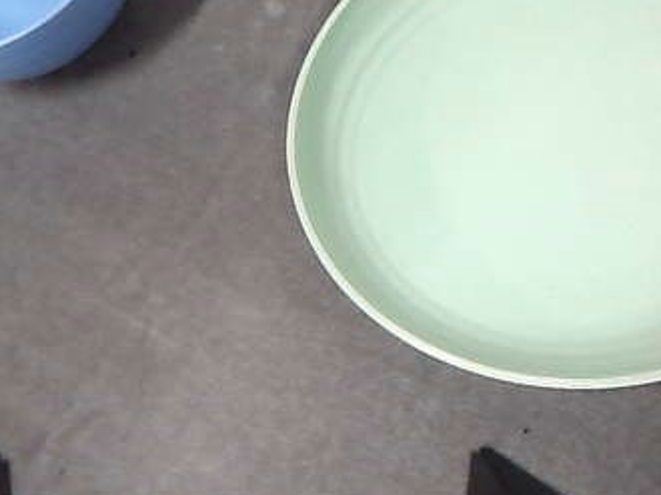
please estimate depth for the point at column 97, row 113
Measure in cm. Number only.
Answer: 40.2
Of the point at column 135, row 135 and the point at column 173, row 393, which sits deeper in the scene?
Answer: point at column 135, row 135
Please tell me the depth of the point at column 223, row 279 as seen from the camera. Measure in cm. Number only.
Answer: 35.7
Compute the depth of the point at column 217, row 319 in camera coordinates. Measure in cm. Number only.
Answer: 35.0
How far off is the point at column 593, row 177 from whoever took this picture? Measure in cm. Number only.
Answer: 33.7
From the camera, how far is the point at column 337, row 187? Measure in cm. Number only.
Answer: 35.1
